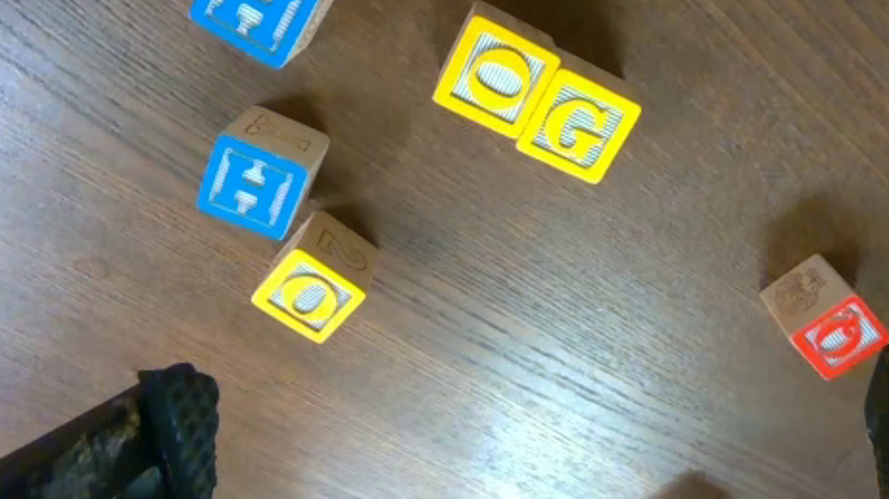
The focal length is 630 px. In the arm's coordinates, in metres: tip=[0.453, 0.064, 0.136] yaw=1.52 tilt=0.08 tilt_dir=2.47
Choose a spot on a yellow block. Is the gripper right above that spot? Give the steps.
Yellow block: at (498, 70)
Spot straight below the gripper: (504, 143)
Error right in the image ≈ -0.002 m
Error up in the image ≈ 0.024 m
Image right, in the arm's axes = (cos(yaw), sin(yaw)) = (cos(1.52), sin(1.52)) = (0.051, 0.999)
Image up, in the arm's axes = (-sin(yaw), cos(yaw)) = (-0.999, 0.051)
Move = error right × image right + error up × image up = -0.002 × (0.051, 0.999) + 0.024 × (-0.999, 0.051) = (-0.024, -0.001) m
Goal = tip + move = (0.453, 0.064) + (-0.024, -0.001) = (0.429, 0.063) m
Length of the move = √((-0.024)² + (-0.001)²) = 0.024 m
Lined up (within 0.02 m)? 0.024 ≥ 0.02, so no
